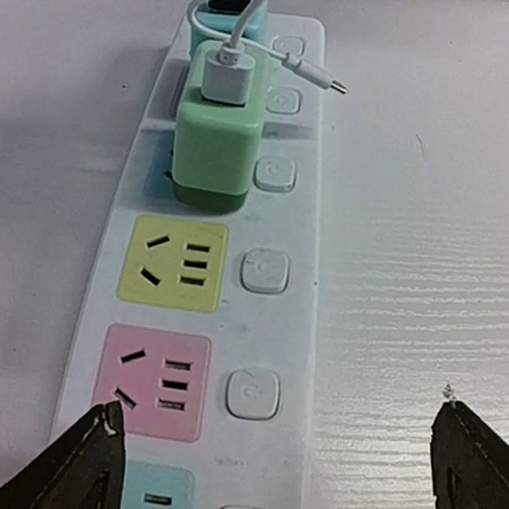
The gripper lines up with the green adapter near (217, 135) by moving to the left.
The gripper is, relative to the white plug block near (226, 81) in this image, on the right.
